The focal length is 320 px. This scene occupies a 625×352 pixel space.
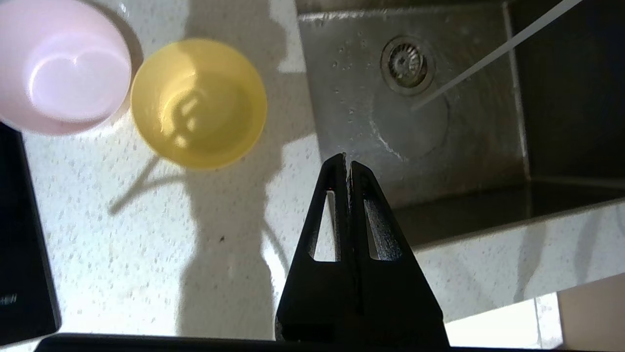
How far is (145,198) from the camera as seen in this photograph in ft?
1.066

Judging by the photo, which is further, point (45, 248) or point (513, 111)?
point (513, 111)

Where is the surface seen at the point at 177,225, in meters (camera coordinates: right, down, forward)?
(-0.142, 0.048, 0.332)

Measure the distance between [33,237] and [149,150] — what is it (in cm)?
13.4

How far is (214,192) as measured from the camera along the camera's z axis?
339mm

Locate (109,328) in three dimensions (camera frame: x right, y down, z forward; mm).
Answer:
(-204, 148, 313)

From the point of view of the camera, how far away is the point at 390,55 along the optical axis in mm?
629

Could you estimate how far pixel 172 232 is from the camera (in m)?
0.331

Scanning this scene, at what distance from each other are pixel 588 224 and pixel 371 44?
0.461m

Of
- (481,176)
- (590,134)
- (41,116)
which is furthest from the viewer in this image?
(481,176)

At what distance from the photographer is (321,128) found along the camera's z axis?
60.2cm

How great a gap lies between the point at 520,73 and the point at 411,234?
0.471m

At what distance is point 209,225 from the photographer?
13.30 inches

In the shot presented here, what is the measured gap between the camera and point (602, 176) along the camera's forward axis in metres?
0.535

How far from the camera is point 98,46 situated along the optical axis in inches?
12.17

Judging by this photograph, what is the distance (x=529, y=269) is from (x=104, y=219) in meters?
0.515

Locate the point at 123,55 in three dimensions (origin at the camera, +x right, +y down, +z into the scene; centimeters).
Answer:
(-18.8, -12.4, 31.2)

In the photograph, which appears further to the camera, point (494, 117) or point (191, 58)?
point (494, 117)

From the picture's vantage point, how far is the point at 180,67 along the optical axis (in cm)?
31.3

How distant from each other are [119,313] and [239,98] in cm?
25.4

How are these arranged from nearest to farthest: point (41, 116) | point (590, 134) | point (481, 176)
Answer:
point (41, 116) < point (590, 134) < point (481, 176)

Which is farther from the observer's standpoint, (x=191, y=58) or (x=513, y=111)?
(x=513, y=111)

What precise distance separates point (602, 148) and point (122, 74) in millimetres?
713
